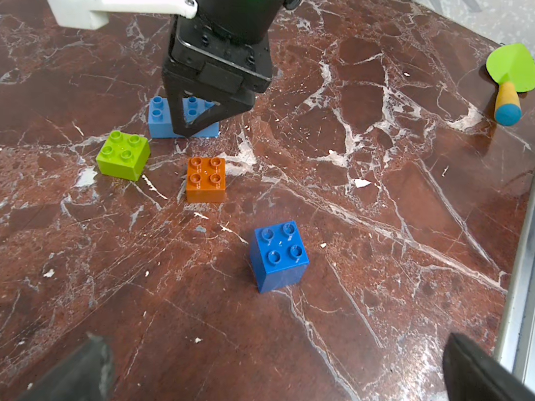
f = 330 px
depth of the green brick near [126, 150]:
27.5 cm
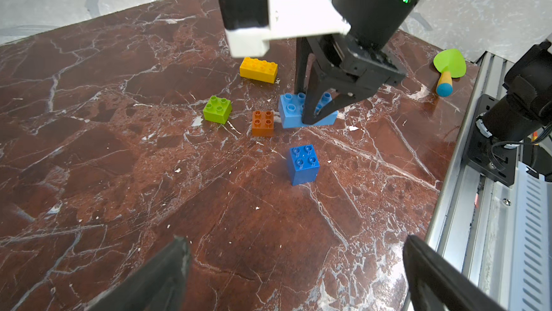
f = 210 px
depth of the green brick near [217, 109]:
31.5 cm
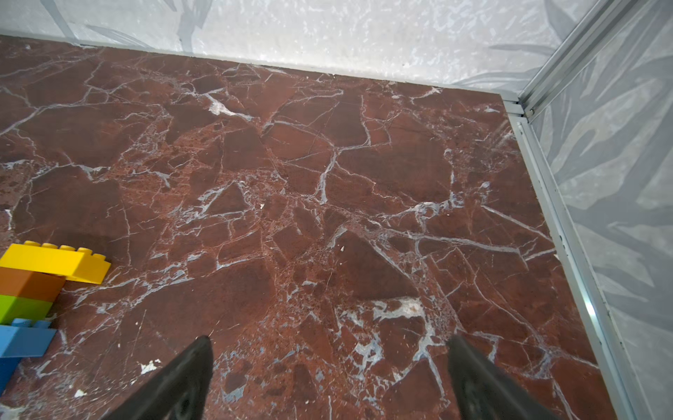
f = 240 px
depth of the yellow brick near [82, 267]:
20.5 cm
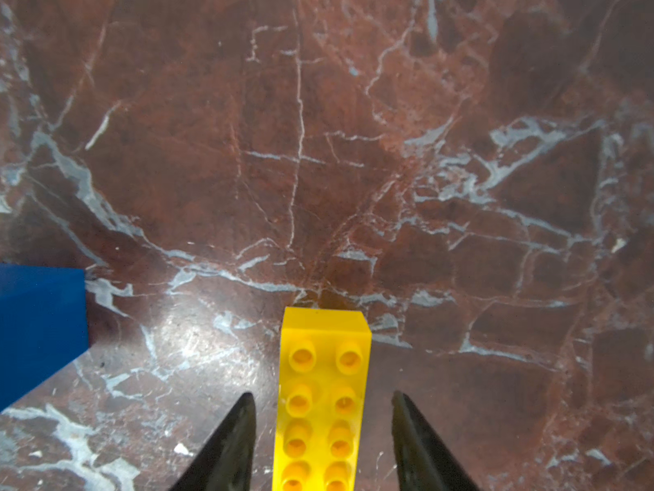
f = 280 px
depth of the yellow brick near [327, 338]:
9.5 cm
